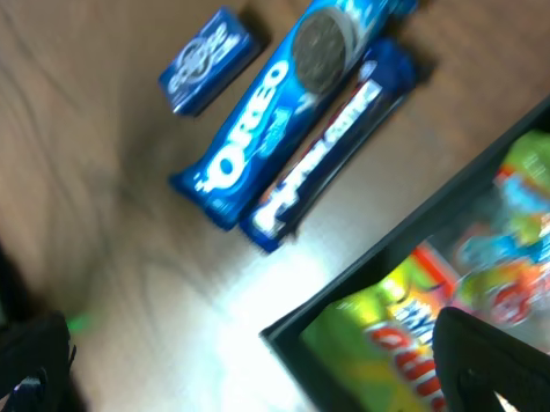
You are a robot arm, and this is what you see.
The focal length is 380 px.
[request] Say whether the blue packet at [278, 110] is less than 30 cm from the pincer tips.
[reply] Yep
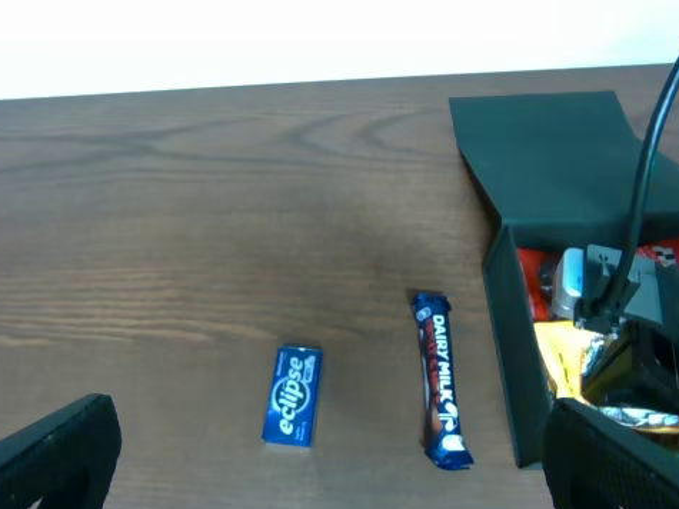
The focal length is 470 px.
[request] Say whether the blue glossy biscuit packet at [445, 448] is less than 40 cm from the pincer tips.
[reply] Yep
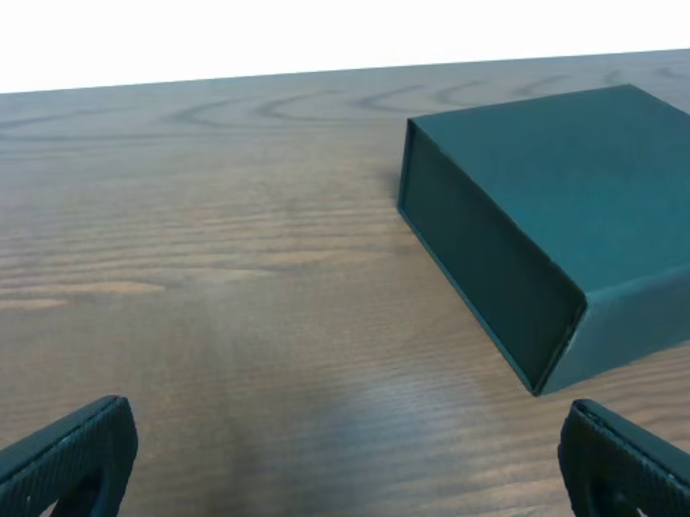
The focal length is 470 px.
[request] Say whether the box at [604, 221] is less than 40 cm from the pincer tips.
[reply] Yep
